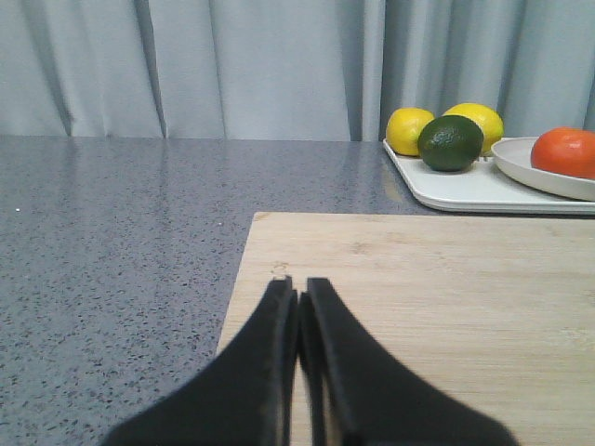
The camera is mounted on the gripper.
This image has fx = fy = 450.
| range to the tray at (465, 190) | 19 inches. |
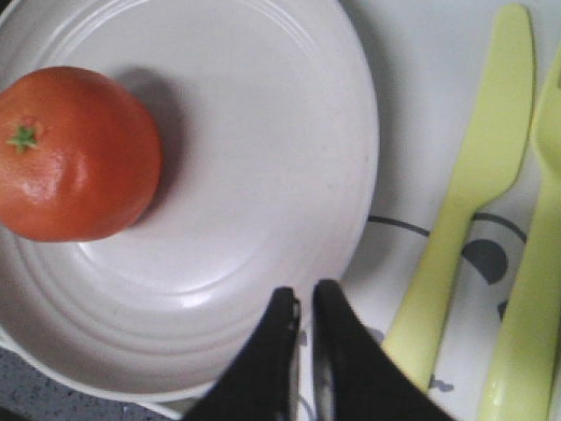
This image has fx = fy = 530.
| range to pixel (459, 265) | 8 inches. |
